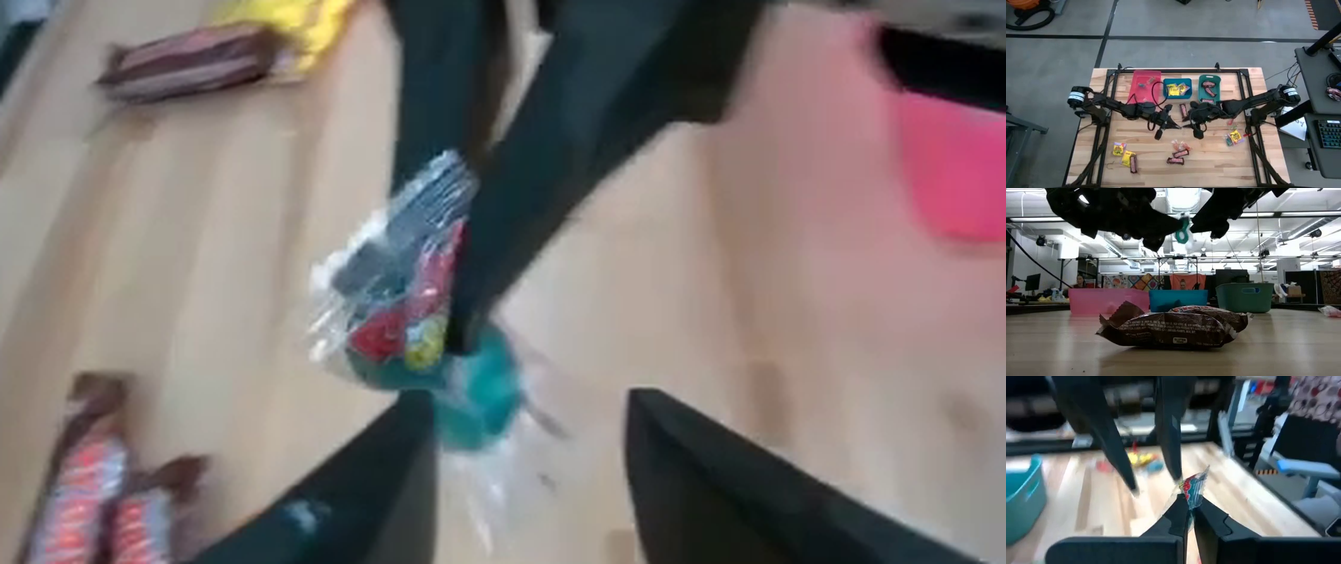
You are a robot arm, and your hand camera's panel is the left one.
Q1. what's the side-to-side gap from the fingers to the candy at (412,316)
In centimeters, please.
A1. 2.0 cm left

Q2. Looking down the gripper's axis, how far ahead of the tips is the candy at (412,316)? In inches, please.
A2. 0.6 in

